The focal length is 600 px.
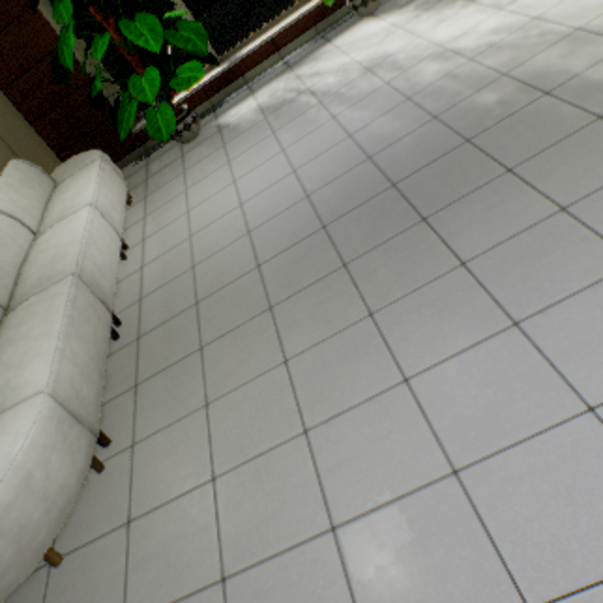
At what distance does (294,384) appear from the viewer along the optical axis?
304 cm

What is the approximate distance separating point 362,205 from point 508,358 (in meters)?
1.64

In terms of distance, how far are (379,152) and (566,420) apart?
8.19 feet

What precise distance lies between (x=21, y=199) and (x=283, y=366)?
11.4ft

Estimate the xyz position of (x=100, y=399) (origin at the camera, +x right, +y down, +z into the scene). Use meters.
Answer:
(-1.22, 0.59, 3.49)

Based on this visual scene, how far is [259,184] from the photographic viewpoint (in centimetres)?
492

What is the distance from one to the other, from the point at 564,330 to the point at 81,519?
2.47 meters

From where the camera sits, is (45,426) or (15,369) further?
(15,369)

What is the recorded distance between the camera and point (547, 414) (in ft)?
7.63

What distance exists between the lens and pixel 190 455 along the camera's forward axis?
3042 millimetres

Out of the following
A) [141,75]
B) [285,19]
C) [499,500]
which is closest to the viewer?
[499,500]

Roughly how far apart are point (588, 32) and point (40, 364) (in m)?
3.92

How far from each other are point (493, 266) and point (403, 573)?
145 cm

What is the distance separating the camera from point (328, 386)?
293 cm

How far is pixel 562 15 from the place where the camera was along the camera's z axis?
434 centimetres

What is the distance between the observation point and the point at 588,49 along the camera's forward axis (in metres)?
3.87

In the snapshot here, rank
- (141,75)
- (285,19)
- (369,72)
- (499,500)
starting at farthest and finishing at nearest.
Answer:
(285,19) → (141,75) → (369,72) → (499,500)

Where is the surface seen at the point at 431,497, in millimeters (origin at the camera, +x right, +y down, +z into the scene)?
(439, 691, 2304)

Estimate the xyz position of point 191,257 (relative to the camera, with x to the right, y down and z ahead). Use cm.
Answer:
(-88, -35, 460)

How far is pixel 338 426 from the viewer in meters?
2.73

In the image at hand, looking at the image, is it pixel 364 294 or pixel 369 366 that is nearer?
pixel 369 366

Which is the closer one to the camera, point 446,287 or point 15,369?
point 446,287

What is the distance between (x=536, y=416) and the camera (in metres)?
2.34
